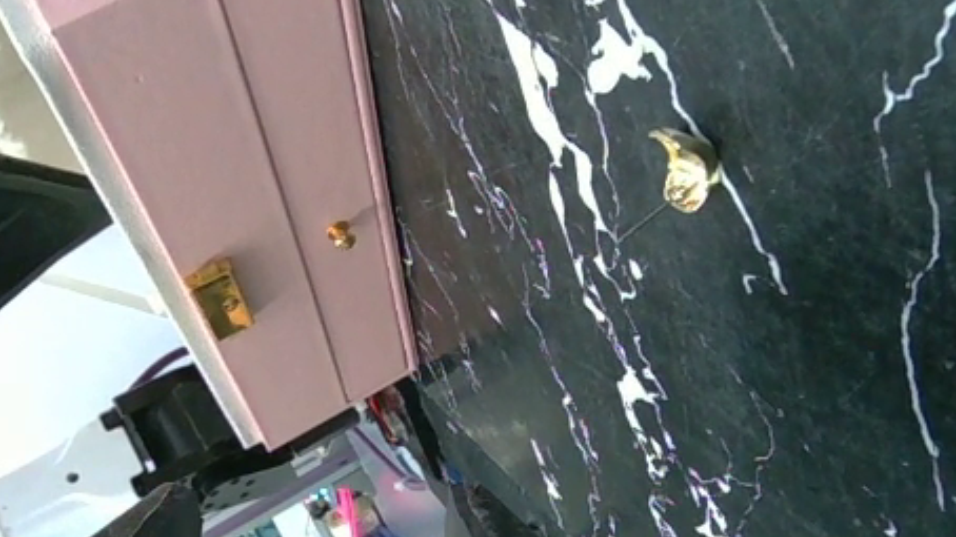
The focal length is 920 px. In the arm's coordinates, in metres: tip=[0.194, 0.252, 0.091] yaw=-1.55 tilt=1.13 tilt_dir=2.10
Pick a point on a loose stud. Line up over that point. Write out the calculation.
Loose stud: at (683, 163)
Spot straight below the gripper: (713, 284)
Error right in the image ≈ -0.017 m
Error up in the image ≈ 0.019 m
Image right, in the arm's axes = (cos(yaw), sin(yaw)) = (cos(-1.55), sin(-1.55)) = (0.021, -1.000)
Image up, in the arm's axes = (-sin(yaw), cos(yaw)) = (1.000, 0.021)
Move = error right * image right + error up * image up = -0.017 * (0.021, -1.000) + 0.019 * (1.000, 0.021) = (0.019, 0.017) m
Goal = tip + move = (0.194, 0.252) + (0.019, 0.017) = (0.213, 0.269) m
Distance to move = sqrt(0.019^2 + 0.017^2) = 0.025 m
Lined up before the move (within 0.02 m)? 0.025 >= 0.02, so no
